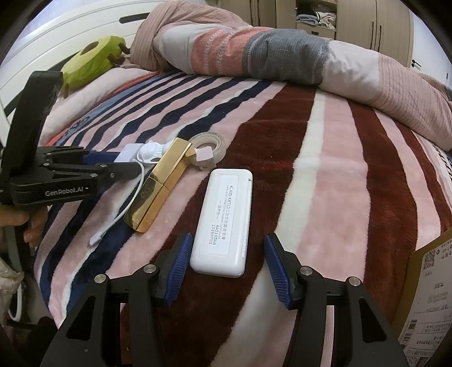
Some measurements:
[INFO] less depth (the white flat case vs the gold box): the white flat case
[INFO] direct distance the white flat case at (223, 220)–the gold box at (158, 186): 6.2 cm
[INFO] the white flat case measured width: 3.5 cm
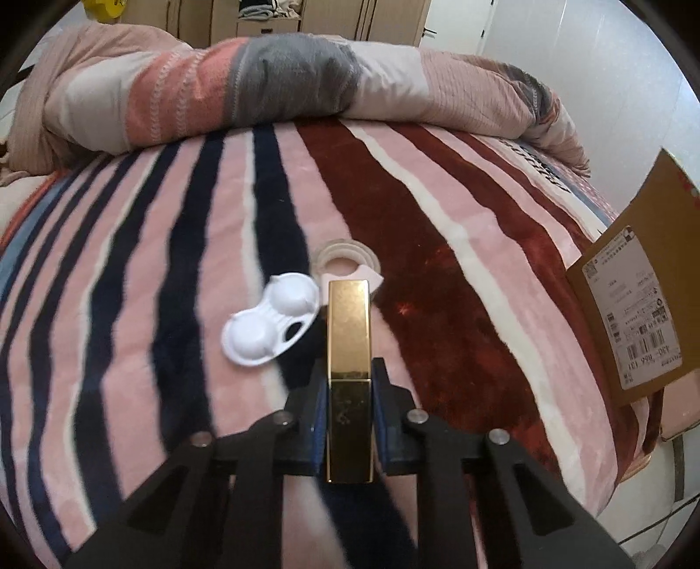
[INFO] less depth (the long gold box vs the rolled quilt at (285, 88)): the long gold box
[INFO] direct distance the long gold box at (349, 333)–the rolled quilt: 36.0 cm
[INFO] the long gold box measured width: 1.9 cm
